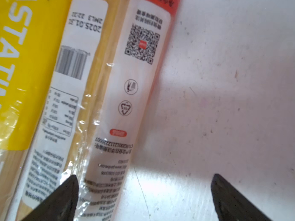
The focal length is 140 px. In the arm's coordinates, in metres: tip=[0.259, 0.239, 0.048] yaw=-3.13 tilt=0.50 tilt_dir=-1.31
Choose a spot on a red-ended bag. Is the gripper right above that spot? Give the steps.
Red-ended bag: pixel (123, 84)
Where the gripper would land: (146, 160)
Offset right in the picture ≈ -0.013 m
Offset up in the picture ≈ 0.062 m
Picture right, in the arm's axes = (cos(yaw), sin(yaw)) = (cos(-3.13), sin(-3.13)) = (-1.000, -0.012)
Picture up, in the arm's axes = (-sin(yaw), cos(yaw)) = (0.012, -1.000)
Move = offset right × picture right + offset up × picture up = -0.013 × (-1.000, -0.012) + 0.062 × (0.012, -1.000) = (0.014, -0.062) m
New position = tip + move = (0.259, 0.239) + (0.014, -0.062) = (0.273, 0.177) m
Length of the move = √(0.014² + (-0.062)²) = 0.064 m
Lined up (within 0.02 m)? 0.064 ≥ 0.02, so no
